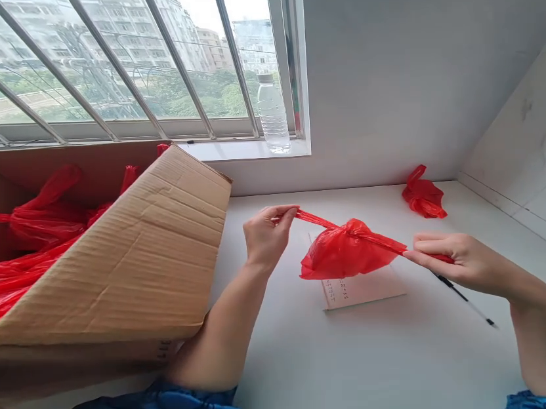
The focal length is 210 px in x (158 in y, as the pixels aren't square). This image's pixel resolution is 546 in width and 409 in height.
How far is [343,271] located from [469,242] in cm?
19.3

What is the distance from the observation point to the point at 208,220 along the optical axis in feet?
1.307

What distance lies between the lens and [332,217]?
1146 millimetres

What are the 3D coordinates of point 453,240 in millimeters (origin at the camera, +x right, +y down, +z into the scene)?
(206, 56, 198)

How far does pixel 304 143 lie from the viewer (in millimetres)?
613

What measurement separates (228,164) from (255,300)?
0.595m

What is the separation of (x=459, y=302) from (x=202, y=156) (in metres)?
0.825

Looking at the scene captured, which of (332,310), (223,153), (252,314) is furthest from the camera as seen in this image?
(223,153)

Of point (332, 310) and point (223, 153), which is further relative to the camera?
point (223, 153)

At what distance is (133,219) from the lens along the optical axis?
0.304 m

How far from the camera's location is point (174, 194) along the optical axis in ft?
1.253

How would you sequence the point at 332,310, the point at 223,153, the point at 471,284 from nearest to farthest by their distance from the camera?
the point at 471,284 < the point at 332,310 < the point at 223,153

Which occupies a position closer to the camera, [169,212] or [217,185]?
[169,212]

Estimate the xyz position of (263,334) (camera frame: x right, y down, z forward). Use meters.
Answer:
(-0.011, 0.274, 0.360)

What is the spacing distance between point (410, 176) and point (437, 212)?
8.94 inches

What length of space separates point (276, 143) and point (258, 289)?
17.87 inches

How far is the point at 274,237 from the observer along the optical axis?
31.6cm

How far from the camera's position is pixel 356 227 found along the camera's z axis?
0.292 m

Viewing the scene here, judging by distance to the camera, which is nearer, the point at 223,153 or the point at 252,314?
the point at 252,314

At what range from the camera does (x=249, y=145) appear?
0.692 metres

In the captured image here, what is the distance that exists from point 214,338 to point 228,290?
0.203 ft

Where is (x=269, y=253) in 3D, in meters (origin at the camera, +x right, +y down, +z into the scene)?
(-0.002, 0.092, 0.309)

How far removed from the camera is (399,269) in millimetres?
373
